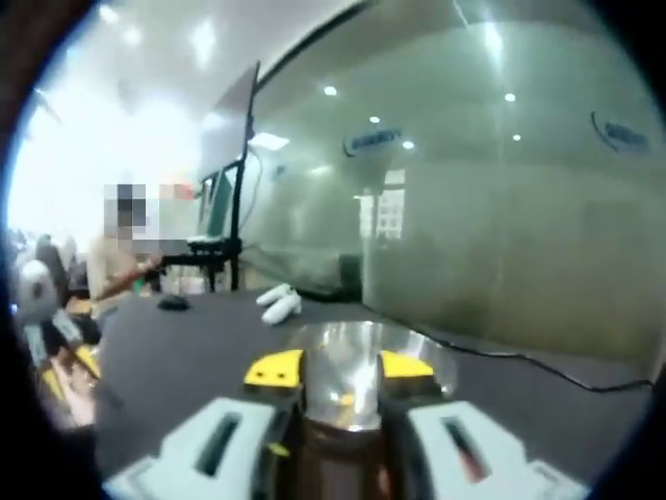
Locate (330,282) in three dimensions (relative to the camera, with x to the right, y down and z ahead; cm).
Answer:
(-4.7, 11.4, 82.2)

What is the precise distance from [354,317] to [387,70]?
824mm

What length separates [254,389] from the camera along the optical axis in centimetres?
6.7

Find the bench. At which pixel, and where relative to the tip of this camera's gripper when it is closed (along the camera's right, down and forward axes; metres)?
(187,344), offset (-0.307, 0.119, 0.186)

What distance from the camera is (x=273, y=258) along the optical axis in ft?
3.746

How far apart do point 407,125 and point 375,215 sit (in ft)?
0.967

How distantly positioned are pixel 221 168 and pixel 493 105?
0.886 metres

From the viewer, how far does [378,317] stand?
57.9 cm

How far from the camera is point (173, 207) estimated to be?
2665 millimetres

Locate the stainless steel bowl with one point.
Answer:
[427,359]

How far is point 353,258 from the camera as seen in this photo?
733mm

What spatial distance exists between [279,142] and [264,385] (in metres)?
1.249

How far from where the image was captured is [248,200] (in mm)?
1402

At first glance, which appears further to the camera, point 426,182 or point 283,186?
point 283,186

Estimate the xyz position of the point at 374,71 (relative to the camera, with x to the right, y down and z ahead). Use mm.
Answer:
(116, -674, 600)

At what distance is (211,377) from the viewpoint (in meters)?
0.246

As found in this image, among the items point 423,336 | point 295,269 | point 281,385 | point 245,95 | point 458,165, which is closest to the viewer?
point 281,385

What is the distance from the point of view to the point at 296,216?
0.966 m

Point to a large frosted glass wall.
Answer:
(489,219)

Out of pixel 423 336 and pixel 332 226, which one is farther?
pixel 332 226
